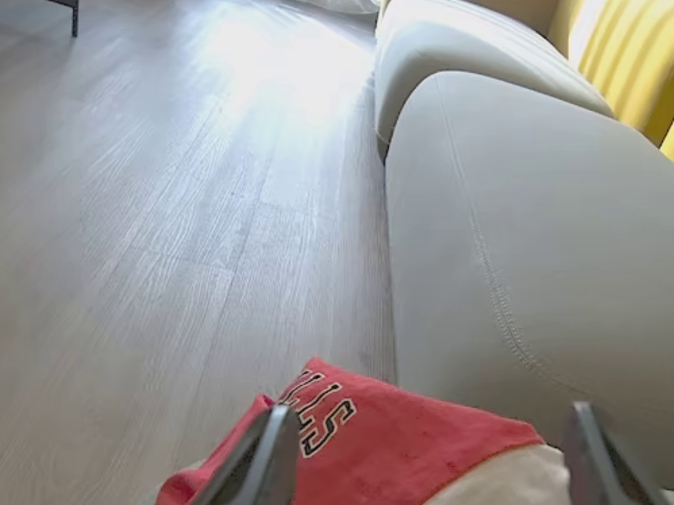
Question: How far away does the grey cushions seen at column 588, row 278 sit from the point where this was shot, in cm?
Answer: 71.0 cm

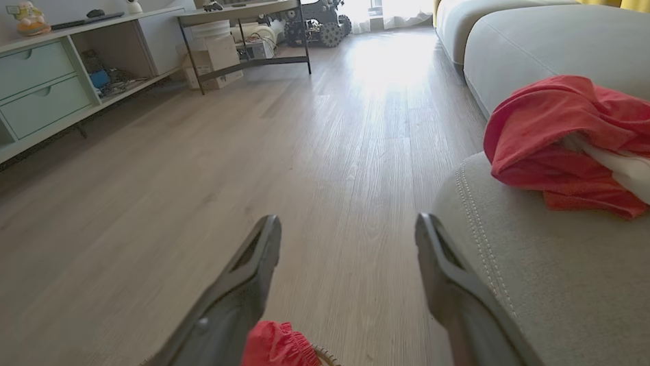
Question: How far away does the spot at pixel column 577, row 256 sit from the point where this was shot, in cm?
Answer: 25.8 cm

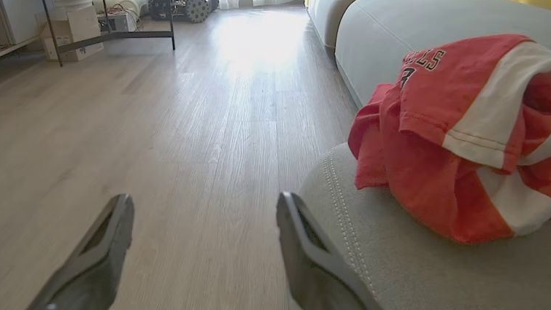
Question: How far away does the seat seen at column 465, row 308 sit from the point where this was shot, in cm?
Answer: 28.1 cm

